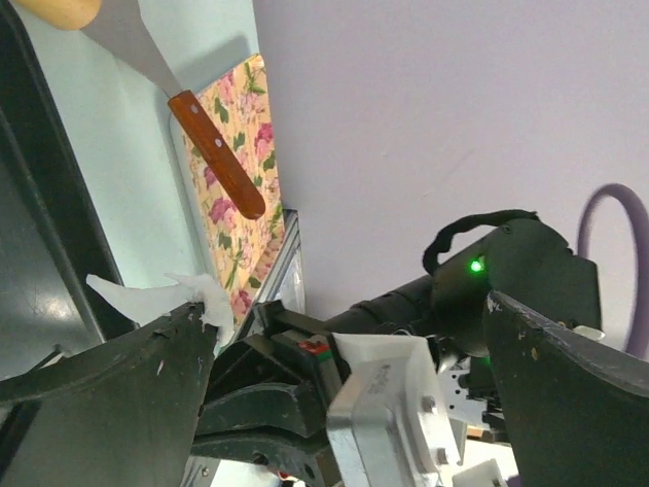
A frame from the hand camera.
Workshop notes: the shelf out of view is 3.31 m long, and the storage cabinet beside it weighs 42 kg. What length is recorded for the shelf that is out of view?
The recorded length of the shelf is 3.31 m.
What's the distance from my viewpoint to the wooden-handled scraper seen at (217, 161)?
~363 millimetres
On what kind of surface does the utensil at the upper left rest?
It rests on a pale, light greenish surface and partly over a floral-patterned item.
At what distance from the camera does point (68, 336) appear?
~326 millimetres
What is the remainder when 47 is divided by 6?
The remainder is 5.
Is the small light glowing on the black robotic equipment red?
No, it is green.
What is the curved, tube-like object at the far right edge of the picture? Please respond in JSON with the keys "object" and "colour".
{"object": "cable or hose", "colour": "purple"}
